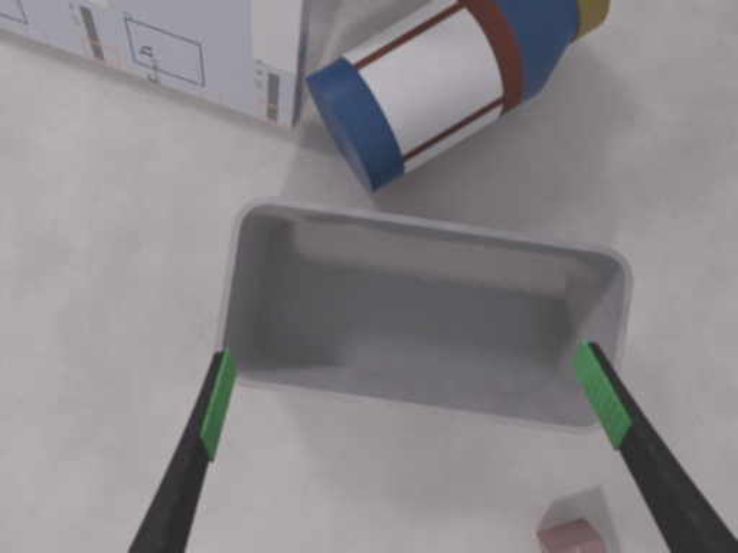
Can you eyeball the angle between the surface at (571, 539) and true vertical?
1°.
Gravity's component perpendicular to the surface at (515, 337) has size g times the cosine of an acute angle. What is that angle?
0°.
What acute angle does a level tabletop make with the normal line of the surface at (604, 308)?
0°.
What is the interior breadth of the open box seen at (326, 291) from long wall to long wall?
61 mm.
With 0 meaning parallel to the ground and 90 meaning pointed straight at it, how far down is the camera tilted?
89°.
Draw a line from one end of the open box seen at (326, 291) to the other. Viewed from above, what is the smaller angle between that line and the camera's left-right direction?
8°.
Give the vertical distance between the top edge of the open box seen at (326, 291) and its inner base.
47 mm.
